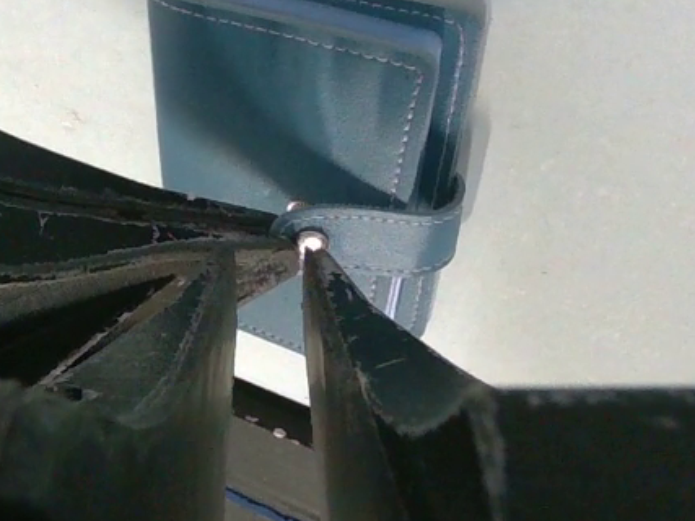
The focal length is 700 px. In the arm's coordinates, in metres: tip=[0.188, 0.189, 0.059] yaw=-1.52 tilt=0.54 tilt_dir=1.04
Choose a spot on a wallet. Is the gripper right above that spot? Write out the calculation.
Wallet: pixel (314, 75)
Where the gripper would land: (307, 210)
Error right in the picture ≈ -0.004 m
Error up in the picture ≈ 0.029 m
Picture right, in the arm's axes = (cos(yaw), sin(yaw)) = (cos(-1.52), sin(-1.52)) = (0.051, -0.999)
Picture up, in the arm's axes = (-sin(yaw), cos(yaw)) = (0.999, 0.051)
Move = error right × picture right + error up × picture up = -0.004 × (0.051, -0.999) + 0.029 × (0.999, 0.051) = (0.029, 0.005) m
Goal = tip + move = (0.188, 0.189) + (0.029, 0.005) = (0.217, 0.194) m
Length of the move = √(0.029² + 0.005²) = 0.029 m
Lined up (within 0.02 m)? 0.029 ≥ 0.02, so no
